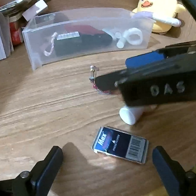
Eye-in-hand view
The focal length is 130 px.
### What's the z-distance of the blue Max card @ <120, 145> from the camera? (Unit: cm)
12.7 centimetres

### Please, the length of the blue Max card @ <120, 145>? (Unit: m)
0.055 metres

